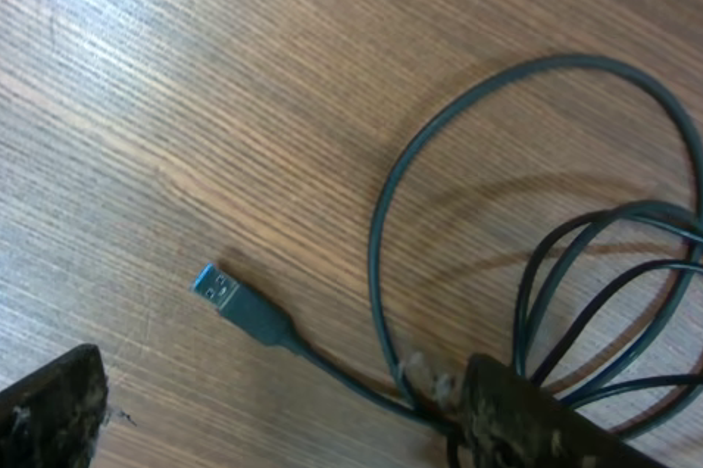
Q: The small connector seen at <241, 305> closer than 100 millimeters to the fingertips?
A: yep
